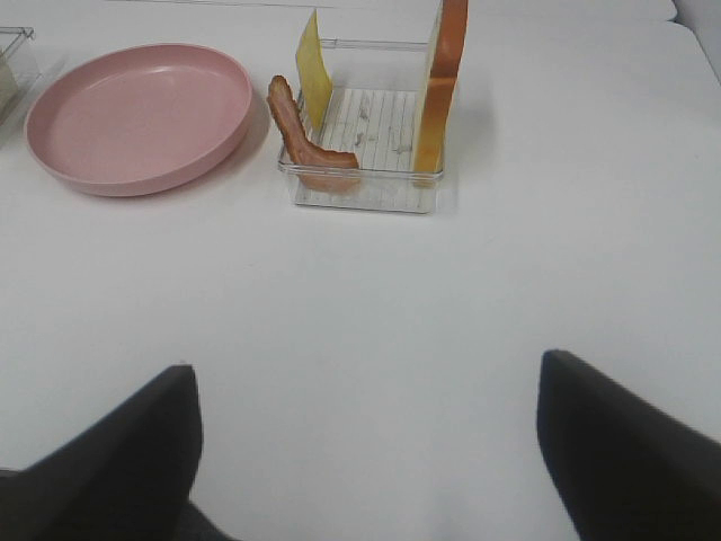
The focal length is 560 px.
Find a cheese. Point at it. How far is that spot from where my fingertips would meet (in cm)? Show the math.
Where the fingertips would meet: pixel (362, 397), depth ≈ 12.0 cm
Cheese: pixel (434, 96), depth ≈ 41.9 cm
Ahead = object depth - fingertip depth = 41.9 - 12.0 = 29.9 cm
Right of the fingertips ≈ 5.4 cm
Down from the fingertips ≈ -14.6 cm
Total distance = √(ahead² + right² + down²) = √(29.9² + 5.4² + (-14.6)²) = 33.7 cm
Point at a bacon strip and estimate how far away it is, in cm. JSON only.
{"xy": [304, 152], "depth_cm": 46.0}
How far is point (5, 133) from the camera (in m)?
0.546
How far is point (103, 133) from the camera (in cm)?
53.5
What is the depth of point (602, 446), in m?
0.095
